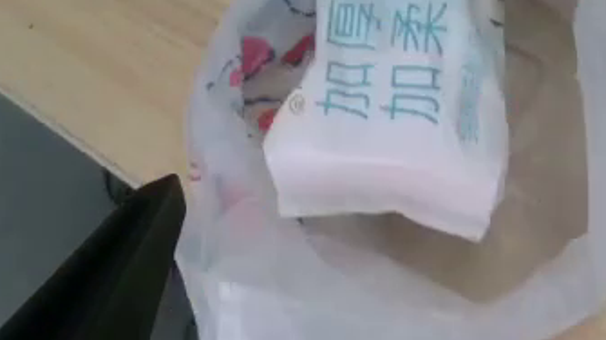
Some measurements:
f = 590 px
**Question:** Which is closer: the point at <143, 17>, the point at <467, 114>?
**Answer:** point at <467, 114>

**Question:** What's the straight distance from the point at <467, 114> over to the point at <143, 17>, in inches? Just the number.
**Answer:** 12.6

**Question:** What's the distance to the point at <360, 152> from the camera position, in inches? Just the number.
**Answer:** 9.0

**Question:** distance camera the point at <167, 217>
Measure in inches. Just the number.
**Answer:** 4.7

**Question:** farther from camera: the point at <123, 259> than the point at <91, 176>?
**Answer:** nope

**Question:** Depth of the point at <301, 219> from the viewer, in inches? Just the number.
**Answer:** 11.5

**Question:** Length of the straight line joining the point at <301, 219> and the point at <91, 176>, in inches? Just the number.
**Answer:** 52.4

